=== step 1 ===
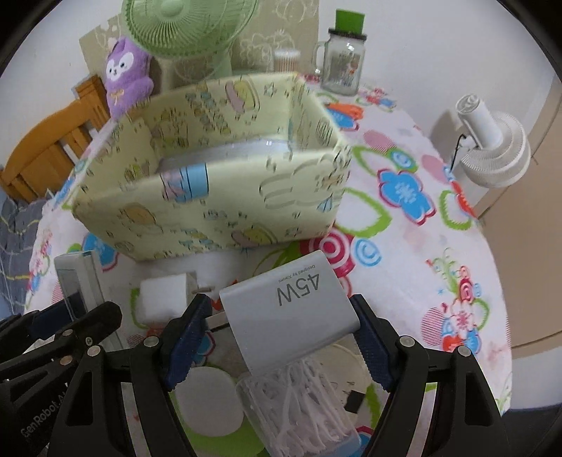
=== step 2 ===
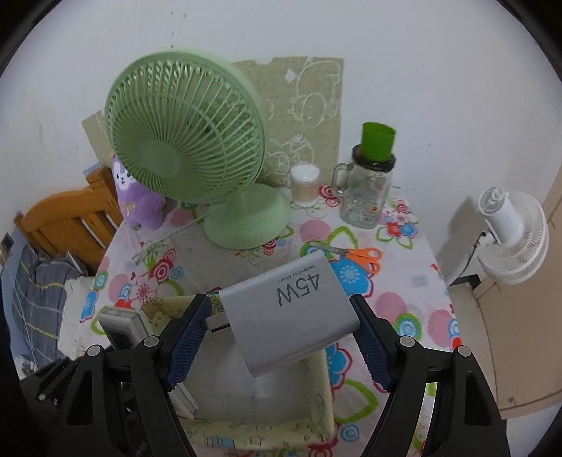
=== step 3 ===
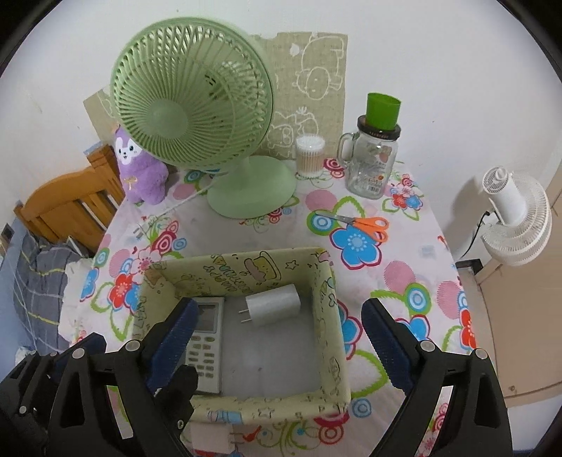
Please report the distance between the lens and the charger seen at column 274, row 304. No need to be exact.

Close to 222 mm.

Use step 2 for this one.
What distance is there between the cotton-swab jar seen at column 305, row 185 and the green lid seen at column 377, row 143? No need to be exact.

Straight line: 159 mm.

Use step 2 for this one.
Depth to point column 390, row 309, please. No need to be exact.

Somewhere near 280 mm.

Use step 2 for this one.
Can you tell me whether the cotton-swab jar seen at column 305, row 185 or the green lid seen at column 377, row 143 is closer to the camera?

Looks like the green lid.

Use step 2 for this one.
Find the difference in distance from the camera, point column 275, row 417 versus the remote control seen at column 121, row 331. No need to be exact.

Depth difference is 84 mm.

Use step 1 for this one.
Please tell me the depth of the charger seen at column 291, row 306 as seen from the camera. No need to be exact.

Somewhere near 95 mm.

